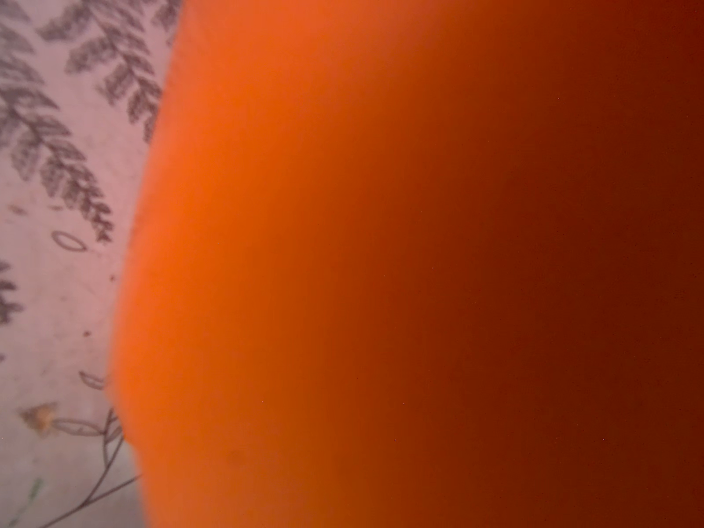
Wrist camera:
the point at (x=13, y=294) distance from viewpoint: 4.4 cm
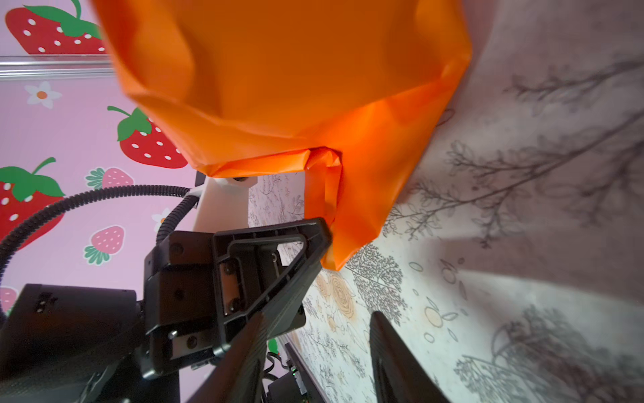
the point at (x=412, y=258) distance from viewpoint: 10.8 cm
